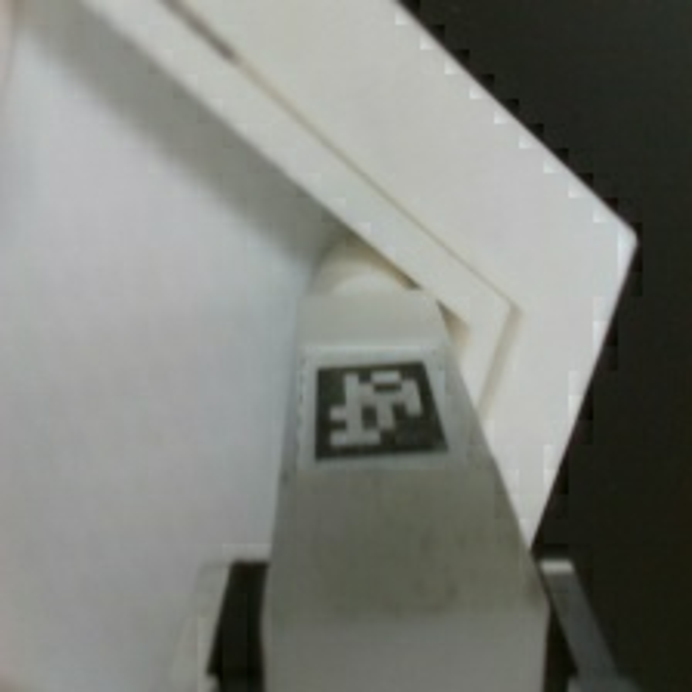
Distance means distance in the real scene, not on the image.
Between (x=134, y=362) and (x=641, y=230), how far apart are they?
0.483 ft

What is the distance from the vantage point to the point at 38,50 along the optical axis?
0.12 meters

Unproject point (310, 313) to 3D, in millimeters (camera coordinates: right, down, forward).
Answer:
(-9, -3, 103)

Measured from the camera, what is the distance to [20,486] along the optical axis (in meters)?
0.14

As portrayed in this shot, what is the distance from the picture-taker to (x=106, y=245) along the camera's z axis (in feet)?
0.44

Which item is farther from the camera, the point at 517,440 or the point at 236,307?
the point at 236,307

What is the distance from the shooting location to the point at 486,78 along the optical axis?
5.21 inches

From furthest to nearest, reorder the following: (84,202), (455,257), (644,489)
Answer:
(644,489)
(84,202)
(455,257)

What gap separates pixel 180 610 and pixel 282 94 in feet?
0.33

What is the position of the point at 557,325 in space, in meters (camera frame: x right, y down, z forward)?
(0.048, -0.002, 0.114)

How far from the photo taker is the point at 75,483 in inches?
5.72

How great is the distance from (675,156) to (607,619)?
86 mm

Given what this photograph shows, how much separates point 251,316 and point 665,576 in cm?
14.3

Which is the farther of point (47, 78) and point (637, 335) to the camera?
point (637, 335)

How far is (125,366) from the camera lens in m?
0.14

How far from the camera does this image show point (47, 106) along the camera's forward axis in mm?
127

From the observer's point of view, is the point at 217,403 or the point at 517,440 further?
the point at 217,403

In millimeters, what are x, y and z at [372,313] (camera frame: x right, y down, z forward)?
(5, -3, 106)

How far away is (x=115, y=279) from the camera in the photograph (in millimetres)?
136

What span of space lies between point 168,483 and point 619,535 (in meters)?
0.14

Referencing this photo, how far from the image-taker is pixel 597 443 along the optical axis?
0.500 feet

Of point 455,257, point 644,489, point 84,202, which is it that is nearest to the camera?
point 455,257

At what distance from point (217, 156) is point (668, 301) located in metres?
0.13
